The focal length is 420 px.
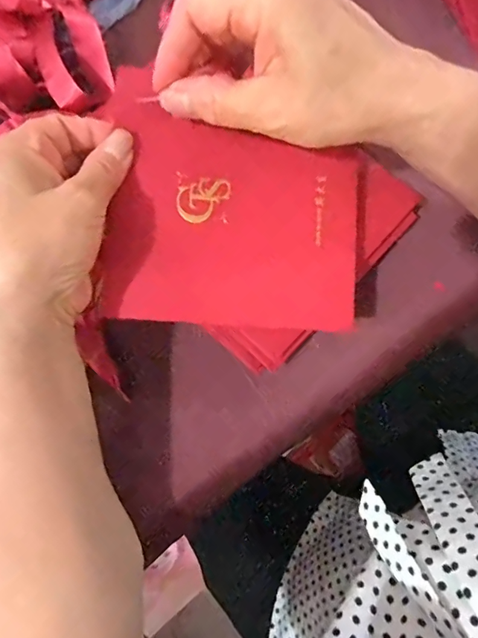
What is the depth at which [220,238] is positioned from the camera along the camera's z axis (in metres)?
0.233

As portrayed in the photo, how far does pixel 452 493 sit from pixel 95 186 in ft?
0.825

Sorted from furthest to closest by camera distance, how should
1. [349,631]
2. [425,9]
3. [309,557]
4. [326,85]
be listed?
[309,557], [425,9], [349,631], [326,85]

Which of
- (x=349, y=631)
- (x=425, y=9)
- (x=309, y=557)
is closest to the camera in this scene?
(x=349, y=631)

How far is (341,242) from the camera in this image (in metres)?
0.234

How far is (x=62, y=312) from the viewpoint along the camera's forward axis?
0.198 m

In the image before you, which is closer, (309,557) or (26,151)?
(26,151)

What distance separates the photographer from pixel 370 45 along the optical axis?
0.171 meters

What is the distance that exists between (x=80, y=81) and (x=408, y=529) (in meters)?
0.358

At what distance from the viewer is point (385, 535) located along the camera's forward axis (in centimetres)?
22.9

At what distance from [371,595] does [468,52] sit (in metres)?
0.385

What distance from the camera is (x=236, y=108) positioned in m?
0.190

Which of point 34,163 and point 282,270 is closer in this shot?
point 34,163

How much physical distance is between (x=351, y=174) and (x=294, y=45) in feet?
0.287

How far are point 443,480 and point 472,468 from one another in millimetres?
141

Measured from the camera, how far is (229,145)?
0.236 meters

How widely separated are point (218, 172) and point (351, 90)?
87 millimetres

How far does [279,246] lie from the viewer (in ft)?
0.766

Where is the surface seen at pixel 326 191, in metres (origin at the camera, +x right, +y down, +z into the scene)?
(0.050, -0.072, 0.235)

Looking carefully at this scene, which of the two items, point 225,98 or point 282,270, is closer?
point 225,98

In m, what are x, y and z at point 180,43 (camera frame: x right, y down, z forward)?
(-0.027, -0.125, 0.189)

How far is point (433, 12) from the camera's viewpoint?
0.324 meters

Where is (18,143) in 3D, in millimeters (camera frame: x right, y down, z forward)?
(-102, -81, 193)
